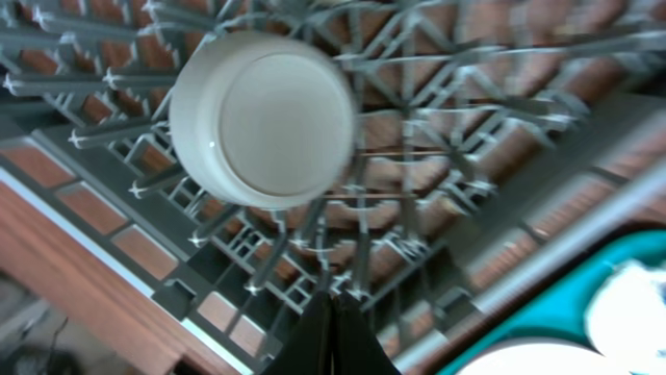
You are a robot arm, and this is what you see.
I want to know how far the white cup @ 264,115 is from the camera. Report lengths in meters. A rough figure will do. ~0.19 meters
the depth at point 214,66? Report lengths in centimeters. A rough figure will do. ~18 centimeters
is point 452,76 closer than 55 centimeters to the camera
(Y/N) Y
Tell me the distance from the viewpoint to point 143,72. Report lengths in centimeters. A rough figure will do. ~23 centimeters
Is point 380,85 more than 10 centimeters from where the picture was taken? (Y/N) Y
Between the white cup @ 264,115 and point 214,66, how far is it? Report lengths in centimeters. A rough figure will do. ~4 centimeters
